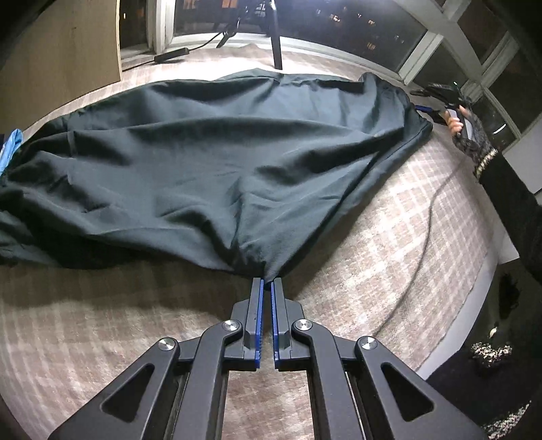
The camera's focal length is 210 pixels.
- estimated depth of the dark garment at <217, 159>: 0.184 meters.
